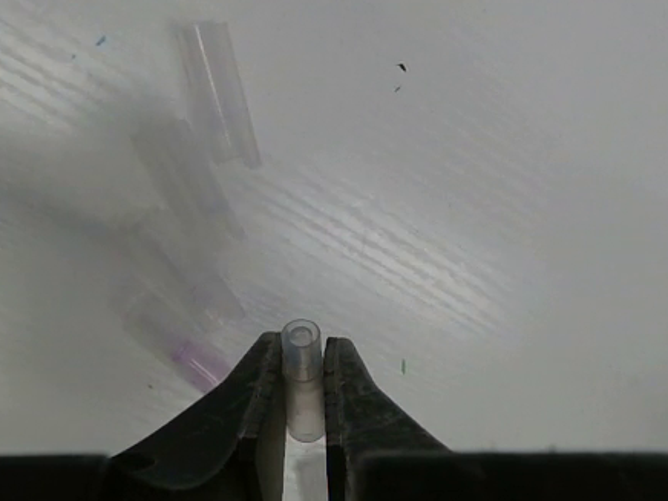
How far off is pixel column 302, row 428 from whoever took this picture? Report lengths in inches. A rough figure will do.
approx. 5 in
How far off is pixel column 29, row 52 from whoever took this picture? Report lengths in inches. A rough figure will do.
approx. 6 in
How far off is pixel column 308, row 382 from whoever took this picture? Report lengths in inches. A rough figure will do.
approx. 5 in
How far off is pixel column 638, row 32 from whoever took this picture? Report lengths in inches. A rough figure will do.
approx. 9 in
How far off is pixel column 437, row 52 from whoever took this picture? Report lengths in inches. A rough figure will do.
approx. 8 in
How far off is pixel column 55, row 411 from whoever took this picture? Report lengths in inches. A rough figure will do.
approx. 7 in
